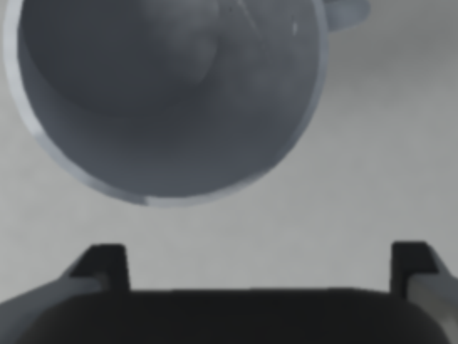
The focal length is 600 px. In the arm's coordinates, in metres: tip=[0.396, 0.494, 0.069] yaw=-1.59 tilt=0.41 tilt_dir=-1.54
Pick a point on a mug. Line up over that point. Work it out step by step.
Mug: pixel (168, 42)
Where the gripper would land: (163, 143)
Offset right in the image ~ 0.005 m
Offset up in the image ~ 0.048 m
Image right, in the arm's axes = (cos(yaw), sin(yaw)) = (cos(-1.59), sin(-1.59)) = (-0.019, -1.000)
Image up, in the arm's axes = (-sin(yaw), cos(yaw)) = (1.000, -0.019)
Move = offset right * image right + offset up * image up = 0.005 * (-0.019, -1.000) + 0.048 * (1.000, -0.019) = (0.048, -0.006) m
Target = tip + move = (0.396, 0.494) + (0.048, -0.006) = (0.444, 0.488) m
Distance to move = sqrt(0.048**2 + (-0.006)**2) = 0.048 m
Lined up before the move (within 0.02 m)? 0.048 >= 0.02, so no
